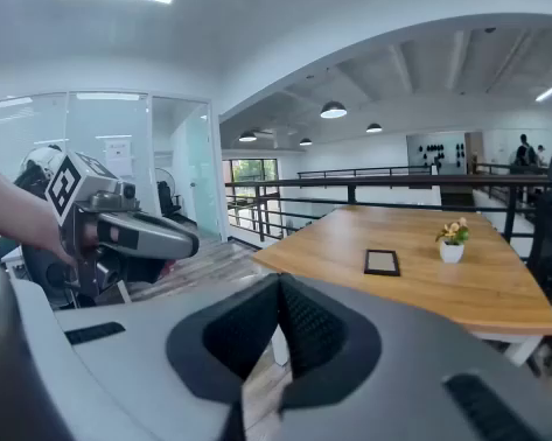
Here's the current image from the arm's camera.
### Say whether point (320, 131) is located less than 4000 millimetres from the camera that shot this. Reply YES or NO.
NO

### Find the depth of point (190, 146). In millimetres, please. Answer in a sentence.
The distance between the lens and point (190, 146) is 2935 millimetres.

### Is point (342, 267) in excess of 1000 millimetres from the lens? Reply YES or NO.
NO

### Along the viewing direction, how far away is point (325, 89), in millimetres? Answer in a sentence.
Point (325, 89) is at a depth of 3719 millimetres.

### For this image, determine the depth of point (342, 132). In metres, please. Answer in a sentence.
The depth of point (342, 132) is 5.311 metres.

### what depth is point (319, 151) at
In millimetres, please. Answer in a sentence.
Point (319, 151) appears at a camera distance of 6412 millimetres.

